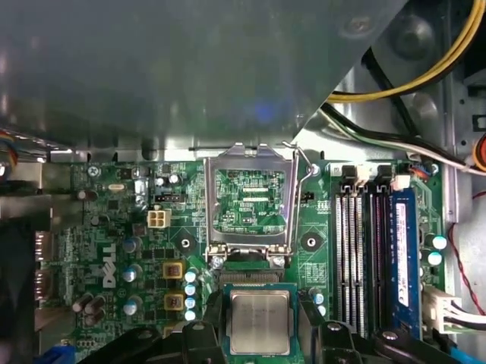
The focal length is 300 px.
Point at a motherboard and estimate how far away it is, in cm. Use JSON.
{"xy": [357, 244], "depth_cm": 17.7}
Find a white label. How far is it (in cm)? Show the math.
Position in the image: (402, 254)
Edges: (400, 203), (403, 304)
Size in the image = √((403 − 400)² + (304 − 203)²) = 101 px
True size ≈ 5.3 cm
Distance from the camera = focal length × true size ÷ size in the image = 300 × 5.3 ÷ 101 = 15.7 cm
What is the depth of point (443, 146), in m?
0.19
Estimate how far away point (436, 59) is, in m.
0.20
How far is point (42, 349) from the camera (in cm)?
14.9
